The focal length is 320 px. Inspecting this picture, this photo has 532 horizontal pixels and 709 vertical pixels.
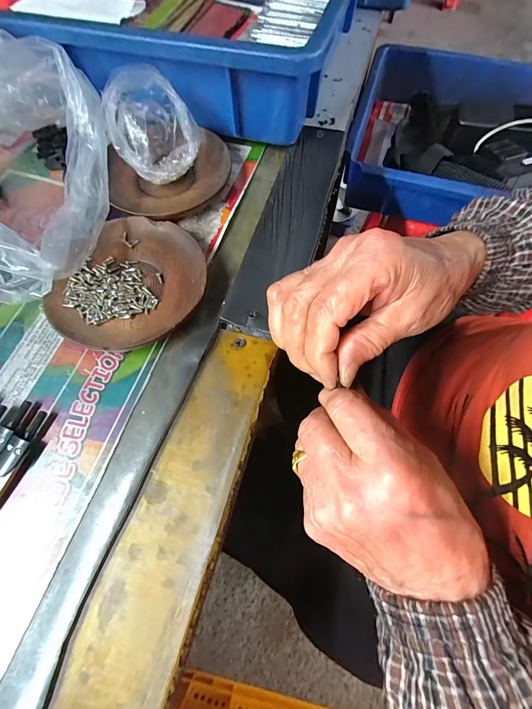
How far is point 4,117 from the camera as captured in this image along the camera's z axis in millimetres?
273

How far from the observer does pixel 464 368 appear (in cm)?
28.9

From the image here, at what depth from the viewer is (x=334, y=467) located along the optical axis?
6.01 inches

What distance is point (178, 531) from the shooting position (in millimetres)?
187

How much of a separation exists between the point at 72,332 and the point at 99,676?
0.630 ft

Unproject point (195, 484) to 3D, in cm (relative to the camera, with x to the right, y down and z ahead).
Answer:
(-4.3, 7.9, 19.7)

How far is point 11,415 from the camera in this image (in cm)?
20.9

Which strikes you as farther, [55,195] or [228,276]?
[55,195]

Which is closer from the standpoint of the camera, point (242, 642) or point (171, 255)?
point (171, 255)

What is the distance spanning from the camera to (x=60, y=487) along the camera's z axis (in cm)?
19.5

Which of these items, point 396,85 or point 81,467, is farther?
point 396,85

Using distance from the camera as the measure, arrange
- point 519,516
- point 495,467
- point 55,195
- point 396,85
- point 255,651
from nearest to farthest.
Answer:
point 519,516
point 495,467
point 55,195
point 396,85
point 255,651

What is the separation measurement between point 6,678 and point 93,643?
0.04 metres

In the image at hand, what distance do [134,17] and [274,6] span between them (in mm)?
166

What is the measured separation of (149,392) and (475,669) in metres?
0.21

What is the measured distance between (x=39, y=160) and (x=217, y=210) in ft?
0.60

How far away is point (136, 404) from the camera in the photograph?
21.3 centimetres

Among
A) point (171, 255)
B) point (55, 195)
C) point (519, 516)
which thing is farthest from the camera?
point (55, 195)

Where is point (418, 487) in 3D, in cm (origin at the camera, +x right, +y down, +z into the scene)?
(6.3, 5.5, 13.4)

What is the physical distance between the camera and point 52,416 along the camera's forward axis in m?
0.22

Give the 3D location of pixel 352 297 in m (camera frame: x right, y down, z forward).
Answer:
(0.042, -0.028, 0.157)

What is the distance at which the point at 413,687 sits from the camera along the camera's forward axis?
148 mm

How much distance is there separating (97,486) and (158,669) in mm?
98
